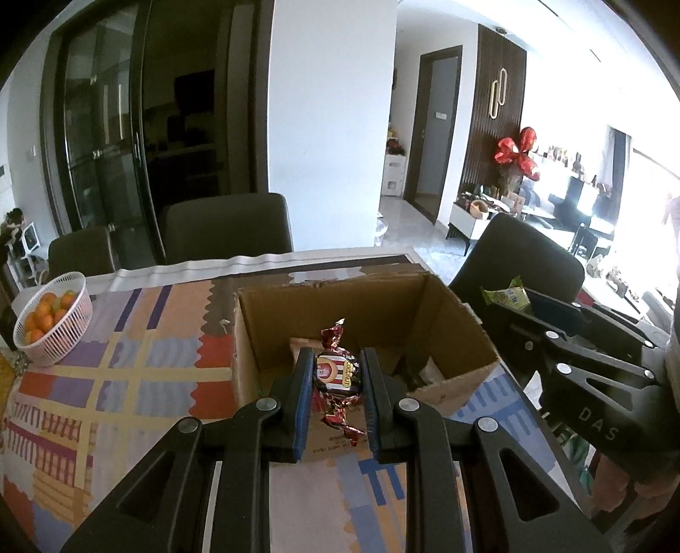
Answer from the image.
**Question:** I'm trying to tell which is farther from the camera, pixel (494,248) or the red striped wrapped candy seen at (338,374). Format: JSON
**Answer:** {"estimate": "pixel (494,248)"}

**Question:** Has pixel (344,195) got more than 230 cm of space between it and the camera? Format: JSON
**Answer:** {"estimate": false}

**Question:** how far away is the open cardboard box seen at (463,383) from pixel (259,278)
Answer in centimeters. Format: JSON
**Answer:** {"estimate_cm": 44.3}

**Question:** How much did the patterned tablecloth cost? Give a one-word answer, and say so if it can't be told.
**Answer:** Unknown

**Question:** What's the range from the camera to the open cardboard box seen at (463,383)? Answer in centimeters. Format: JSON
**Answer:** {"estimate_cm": 19.6}

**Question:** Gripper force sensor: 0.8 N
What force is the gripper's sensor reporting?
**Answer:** The gripper's force sensor reads 0.8 N.

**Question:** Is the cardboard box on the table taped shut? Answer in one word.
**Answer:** No

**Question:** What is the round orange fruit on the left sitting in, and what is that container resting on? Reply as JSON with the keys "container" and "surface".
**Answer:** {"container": "white basket", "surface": "table"}

